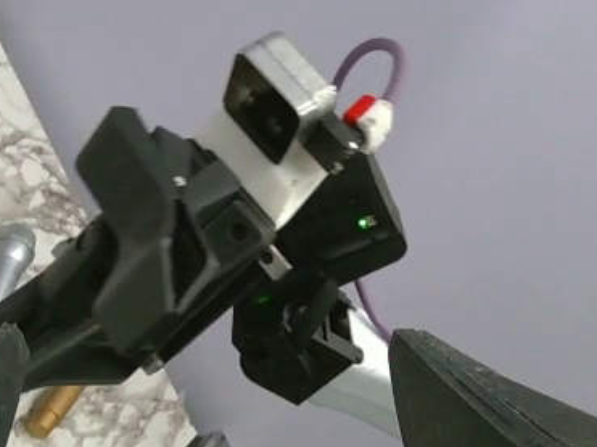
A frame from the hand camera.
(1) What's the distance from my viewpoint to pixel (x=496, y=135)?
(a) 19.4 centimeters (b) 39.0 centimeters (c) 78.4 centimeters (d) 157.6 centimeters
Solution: (c) 78.4 centimeters
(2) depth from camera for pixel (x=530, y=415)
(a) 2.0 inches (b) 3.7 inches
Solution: (b) 3.7 inches
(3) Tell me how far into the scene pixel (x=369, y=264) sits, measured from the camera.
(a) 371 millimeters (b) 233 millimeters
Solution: (a) 371 millimeters
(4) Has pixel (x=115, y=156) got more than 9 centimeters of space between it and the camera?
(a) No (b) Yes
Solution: (b) Yes
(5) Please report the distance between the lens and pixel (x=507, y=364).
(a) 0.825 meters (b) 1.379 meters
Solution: (a) 0.825 meters
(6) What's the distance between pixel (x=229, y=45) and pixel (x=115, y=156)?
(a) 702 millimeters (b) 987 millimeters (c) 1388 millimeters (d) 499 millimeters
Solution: (a) 702 millimeters
